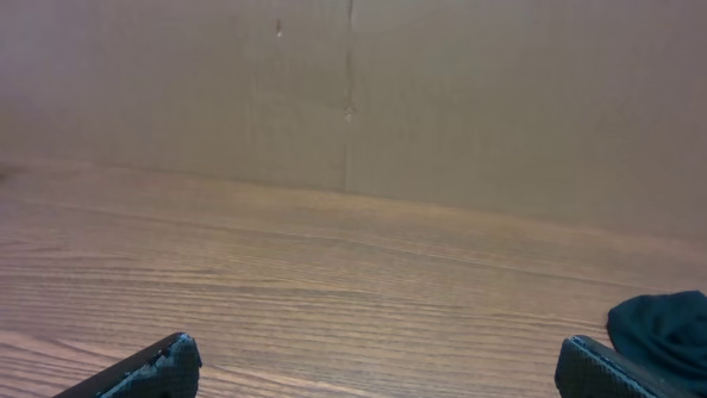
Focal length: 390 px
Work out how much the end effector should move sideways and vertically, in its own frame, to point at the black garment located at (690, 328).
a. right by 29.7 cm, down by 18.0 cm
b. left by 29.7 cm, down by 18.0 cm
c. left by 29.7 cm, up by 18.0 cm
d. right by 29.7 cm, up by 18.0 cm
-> a
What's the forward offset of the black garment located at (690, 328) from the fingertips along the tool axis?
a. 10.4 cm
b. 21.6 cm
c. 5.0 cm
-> b
